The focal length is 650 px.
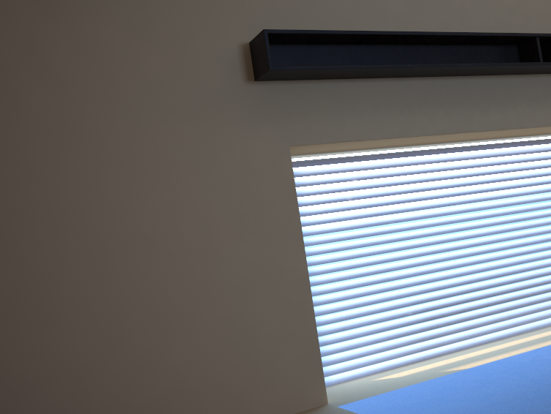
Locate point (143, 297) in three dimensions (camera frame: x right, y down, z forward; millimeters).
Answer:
(-628, 431, 3132)

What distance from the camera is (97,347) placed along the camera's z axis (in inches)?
119

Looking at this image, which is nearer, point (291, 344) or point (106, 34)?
point (106, 34)

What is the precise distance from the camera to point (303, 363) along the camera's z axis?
342 centimetres

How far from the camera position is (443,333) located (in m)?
4.22

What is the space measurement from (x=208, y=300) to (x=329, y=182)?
1.17 meters

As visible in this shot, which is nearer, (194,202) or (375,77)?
(194,202)

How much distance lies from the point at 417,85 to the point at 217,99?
4.27ft

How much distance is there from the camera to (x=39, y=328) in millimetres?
2936

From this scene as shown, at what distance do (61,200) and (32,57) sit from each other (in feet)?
2.23

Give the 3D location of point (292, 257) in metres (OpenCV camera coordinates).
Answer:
(0.09, 0.27, 3.47)

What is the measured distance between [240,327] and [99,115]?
125cm

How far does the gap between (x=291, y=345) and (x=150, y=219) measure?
3.24 feet

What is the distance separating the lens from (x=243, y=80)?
347 centimetres

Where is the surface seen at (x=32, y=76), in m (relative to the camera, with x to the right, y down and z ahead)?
(-1.12, -0.60, 3.04)

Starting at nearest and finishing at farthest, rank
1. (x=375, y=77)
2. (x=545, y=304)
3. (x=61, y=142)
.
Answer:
(x=61, y=142) < (x=375, y=77) < (x=545, y=304)

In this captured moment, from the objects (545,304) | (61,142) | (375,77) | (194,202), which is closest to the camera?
(61,142)

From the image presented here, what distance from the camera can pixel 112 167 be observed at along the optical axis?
314 cm

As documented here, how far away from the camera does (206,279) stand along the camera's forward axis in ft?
10.7

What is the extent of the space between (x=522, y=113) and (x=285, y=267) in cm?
202

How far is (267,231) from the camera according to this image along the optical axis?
343 cm

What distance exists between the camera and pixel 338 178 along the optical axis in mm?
4043

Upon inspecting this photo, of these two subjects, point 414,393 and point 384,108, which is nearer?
point 414,393
